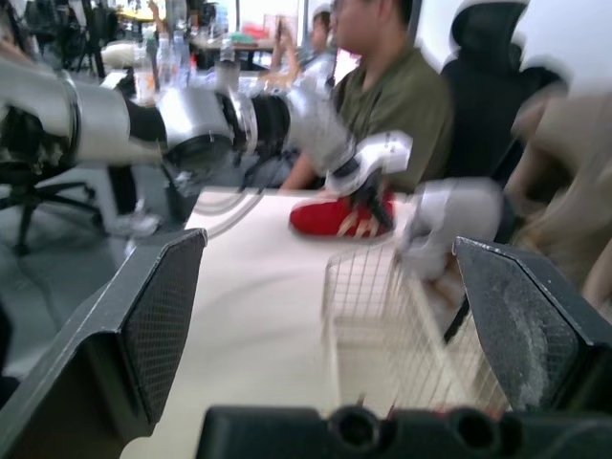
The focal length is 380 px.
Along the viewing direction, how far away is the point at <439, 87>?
85.7 cm

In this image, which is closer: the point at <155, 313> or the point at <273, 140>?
The point at <155, 313>

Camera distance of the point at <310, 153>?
47.3 cm

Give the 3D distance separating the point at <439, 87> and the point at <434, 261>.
70.5 cm

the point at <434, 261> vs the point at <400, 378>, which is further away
The point at <400, 378>

